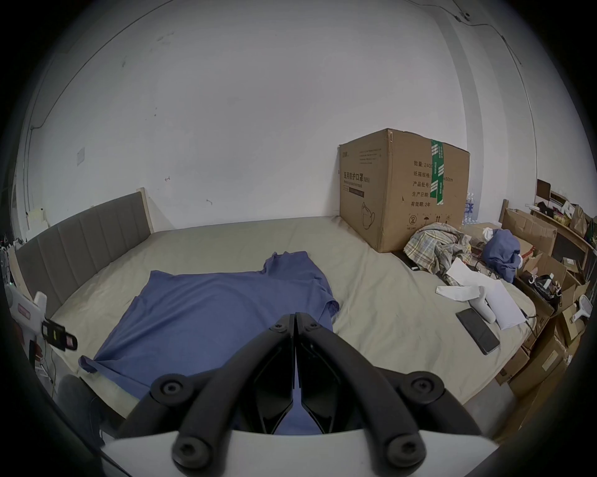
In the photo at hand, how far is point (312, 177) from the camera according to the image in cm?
112.5

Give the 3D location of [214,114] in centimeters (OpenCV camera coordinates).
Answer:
(-56.0, -83.1, 89.6)

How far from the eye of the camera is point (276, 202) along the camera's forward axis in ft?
3.83

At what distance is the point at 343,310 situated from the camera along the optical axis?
1.329 ft

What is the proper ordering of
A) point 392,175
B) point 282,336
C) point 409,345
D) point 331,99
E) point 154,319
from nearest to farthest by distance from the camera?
point 282,336, point 409,345, point 154,319, point 392,175, point 331,99

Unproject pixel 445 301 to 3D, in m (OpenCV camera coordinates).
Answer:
(0.421, 0.181, 0.373)

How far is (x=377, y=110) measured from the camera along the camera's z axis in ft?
3.08

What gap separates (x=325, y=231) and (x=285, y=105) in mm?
843

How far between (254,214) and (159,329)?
95.7 cm

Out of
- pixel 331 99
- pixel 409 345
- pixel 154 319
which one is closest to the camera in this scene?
pixel 409 345

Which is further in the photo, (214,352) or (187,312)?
(187,312)

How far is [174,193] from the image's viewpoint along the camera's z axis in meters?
1.07

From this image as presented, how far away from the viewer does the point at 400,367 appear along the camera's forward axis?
24.1 cm

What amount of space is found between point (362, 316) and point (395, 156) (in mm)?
545

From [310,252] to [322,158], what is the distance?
2.310ft

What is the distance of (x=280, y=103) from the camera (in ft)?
2.99

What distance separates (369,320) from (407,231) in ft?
1.51

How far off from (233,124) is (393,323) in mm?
1288

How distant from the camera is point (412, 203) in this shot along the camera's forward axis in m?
0.60

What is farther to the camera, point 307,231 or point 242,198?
point 242,198

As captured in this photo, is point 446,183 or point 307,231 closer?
point 446,183

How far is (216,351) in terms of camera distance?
289 millimetres

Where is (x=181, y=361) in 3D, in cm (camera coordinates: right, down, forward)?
(-24.1, 25.0, 25.1)
